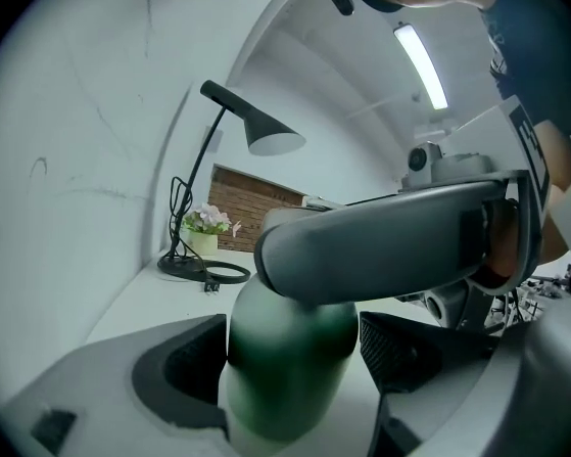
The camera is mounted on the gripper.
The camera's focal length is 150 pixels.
> How far off is the spot at (x=317, y=124) from whoever took this picture?
6.3 feet
> How do the spot at (x=251, y=337) and the spot at (x=373, y=152) compare, which is closer to the camera?
the spot at (x=251, y=337)
> Is the spot at (x=268, y=170) farther from the camera than the spot at (x=339, y=131)?
nope
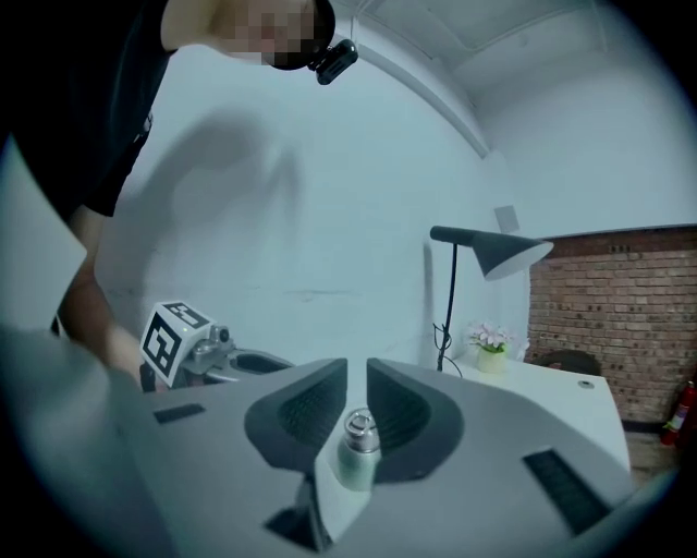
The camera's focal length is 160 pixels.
> How far off is the spot at (x=323, y=195) from whoever took this picture?
1.1 feet
> How do the spot at (x=279, y=179) and the spot at (x=466, y=232) compare, which is closer to the camera?
the spot at (x=279, y=179)
> Is the spot at (x=200, y=287) farther from the camera than the spot at (x=318, y=317)?
nope
